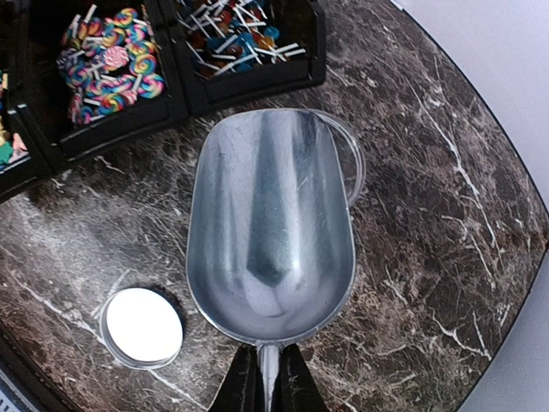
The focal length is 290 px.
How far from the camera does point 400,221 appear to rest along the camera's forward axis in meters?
0.322

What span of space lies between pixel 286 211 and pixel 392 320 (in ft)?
0.880

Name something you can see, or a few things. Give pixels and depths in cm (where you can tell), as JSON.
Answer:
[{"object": "glass jar", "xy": [360, 167]}, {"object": "empty scoop", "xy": [270, 232], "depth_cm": 12.2}]

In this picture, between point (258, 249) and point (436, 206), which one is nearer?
point (258, 249)

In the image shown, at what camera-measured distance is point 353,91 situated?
32.8 centimetres

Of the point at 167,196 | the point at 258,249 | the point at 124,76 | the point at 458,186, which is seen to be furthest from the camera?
the point at 458,186

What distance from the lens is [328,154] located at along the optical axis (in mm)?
125

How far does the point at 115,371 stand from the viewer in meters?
0.252

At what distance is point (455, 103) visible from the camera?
0.360m

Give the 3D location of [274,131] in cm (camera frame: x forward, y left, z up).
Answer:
(13.5, -0.4, 3.5)

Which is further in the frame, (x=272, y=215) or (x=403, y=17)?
(x=403, y=17)

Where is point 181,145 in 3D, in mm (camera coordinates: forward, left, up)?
(288, 87, 62)

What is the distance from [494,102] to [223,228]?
1.683 ft

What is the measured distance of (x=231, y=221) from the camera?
0.122 meters

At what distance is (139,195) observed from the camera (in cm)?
27.6

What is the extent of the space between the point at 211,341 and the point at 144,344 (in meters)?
0.070

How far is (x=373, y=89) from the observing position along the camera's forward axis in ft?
1.096

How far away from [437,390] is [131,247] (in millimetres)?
439
